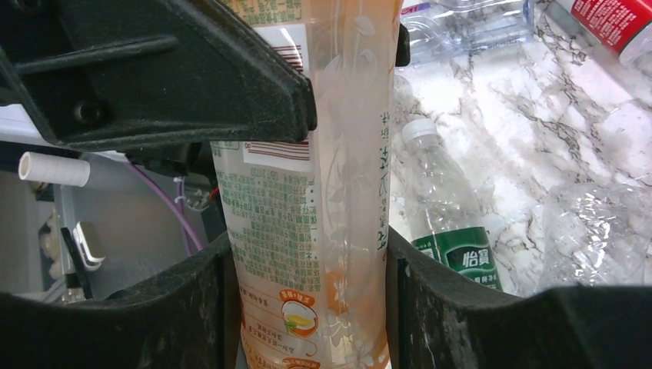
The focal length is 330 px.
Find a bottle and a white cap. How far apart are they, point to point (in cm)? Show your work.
Bottle: at (449, 234), depth: about 26.5 cm
White cap: at (422, 127), depth: about 31.0 cm
Gap across the image: about 9.4 cm
Depth gap = 31.0 - 26.5 = 4.5 cm
Total distance = sqrt(gap across the image^2 + depth gap^2) = sqrt(9.4^2 + 4.5^2) = 10.4 cm
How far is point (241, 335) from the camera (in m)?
0.120
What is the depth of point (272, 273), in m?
0.100
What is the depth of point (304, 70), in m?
0.079
